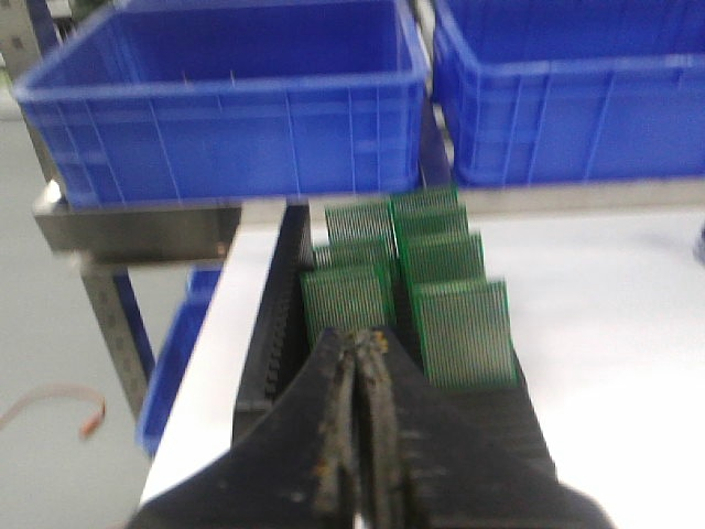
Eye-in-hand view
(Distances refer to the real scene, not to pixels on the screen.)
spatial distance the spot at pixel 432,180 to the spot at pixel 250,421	16.7 inches
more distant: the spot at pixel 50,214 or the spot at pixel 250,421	the spot at pixel 50,214
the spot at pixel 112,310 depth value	32.8 inches
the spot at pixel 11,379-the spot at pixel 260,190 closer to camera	the spot at pixel 260,190
